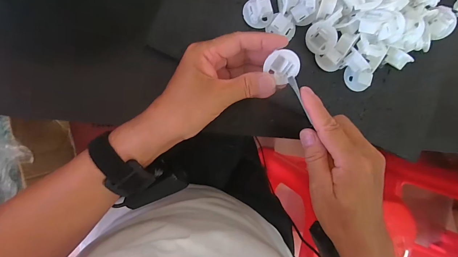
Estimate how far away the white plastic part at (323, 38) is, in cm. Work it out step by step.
Opposite edges: (321, 20), (321, 54)
Actual span: about 3.7 cm
Span in the image = 54 - 20 = 34 px
Focal length: about 270 px
Distance = focal length * actual span / span in the image = 270 * 3.7 / 34 = 29.4 cm
